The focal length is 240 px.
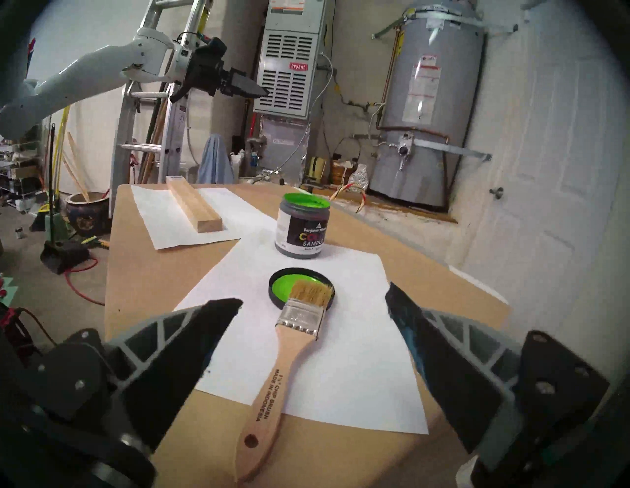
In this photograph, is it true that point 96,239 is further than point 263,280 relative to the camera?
Yes

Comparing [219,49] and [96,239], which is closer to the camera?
[219,49]

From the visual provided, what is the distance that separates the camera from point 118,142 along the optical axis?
1.24 m

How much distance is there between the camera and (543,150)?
2.995ft

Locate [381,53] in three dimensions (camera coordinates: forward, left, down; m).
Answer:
(1.835, -0.584, -1.562)

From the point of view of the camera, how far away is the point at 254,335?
0.652ft

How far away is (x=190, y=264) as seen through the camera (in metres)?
0.27

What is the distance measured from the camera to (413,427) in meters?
0.14

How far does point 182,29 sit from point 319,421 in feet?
6.63

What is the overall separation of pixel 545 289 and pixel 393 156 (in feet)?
3.92

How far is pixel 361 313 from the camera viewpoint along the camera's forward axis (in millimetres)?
251

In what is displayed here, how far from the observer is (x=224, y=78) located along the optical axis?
0.44m

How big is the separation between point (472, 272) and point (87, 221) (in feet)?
8.97

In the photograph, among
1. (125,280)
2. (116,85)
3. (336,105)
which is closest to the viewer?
(125,280)

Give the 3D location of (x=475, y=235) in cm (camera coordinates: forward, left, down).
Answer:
(141.5, -102.3, -1.2)

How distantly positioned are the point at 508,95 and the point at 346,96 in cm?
125.2

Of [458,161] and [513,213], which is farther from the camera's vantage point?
[458,161]

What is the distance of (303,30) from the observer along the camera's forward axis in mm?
1265

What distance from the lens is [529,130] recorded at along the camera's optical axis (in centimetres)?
101.5

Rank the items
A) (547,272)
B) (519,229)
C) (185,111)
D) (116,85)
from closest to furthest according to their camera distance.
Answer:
(116,85)
(547,272)
(519,229)
(185,111)

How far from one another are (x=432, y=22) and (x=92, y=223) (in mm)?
2816

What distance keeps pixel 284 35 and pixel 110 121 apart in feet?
5.09

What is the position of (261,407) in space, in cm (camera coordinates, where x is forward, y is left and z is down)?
(13.6, 3.1, 10.5)
